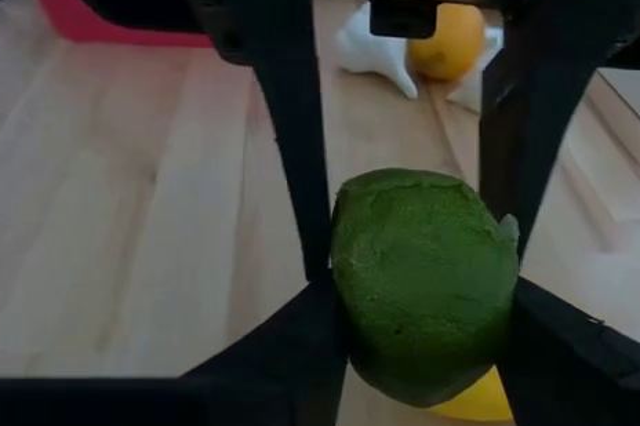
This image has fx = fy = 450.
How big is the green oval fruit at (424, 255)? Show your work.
Physical span: about 4.9 cm
Edge pixels: (410, 404), (433, 172)
Span in the image = sqrt((433 - 410)^2 + (404 - 172)^2) = 233 px
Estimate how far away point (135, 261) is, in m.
0.213
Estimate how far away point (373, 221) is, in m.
0.090
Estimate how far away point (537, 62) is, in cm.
10.8
